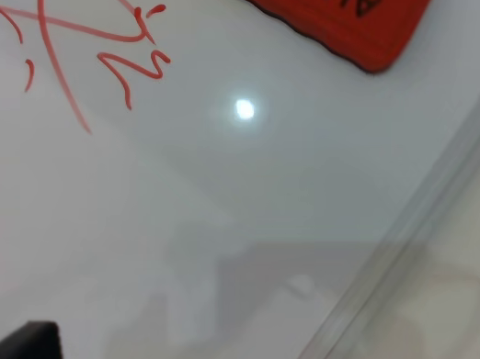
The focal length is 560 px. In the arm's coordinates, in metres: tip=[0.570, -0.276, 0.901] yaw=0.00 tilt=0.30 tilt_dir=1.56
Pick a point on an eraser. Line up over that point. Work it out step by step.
Eraser: pixel (329, 18)
Going straight down, the gripper lands at: (250, 232)
Error right in the picture ≈ 0.035 m
Error up in the picture ≈ 0.101 m
Picture right, in the arm's axes = (cos(yaw), sin(yaw)) = (cos(0.00), sin(0.00)) = (1.000, 0.000)
Picture up, in the arm's axes = (-sin(yaw), cos(yaw)) = (0.000, 1.000)
Move = error right × picture right + error up × picture up = 0.035 × (1.000, 0.000) + 0.101 × (0.000, 1.000) = (0.035, 0.101) m
New position = tip + move = (0.570, -0.276) + (0.035, 0.101) = (0.605, -0.175) m
Distance to move = √(0.035² + 0.101²) = 0.107 m
Lined up before the move (within 0.02 m)? 0.107 ≥ 0.02, so no
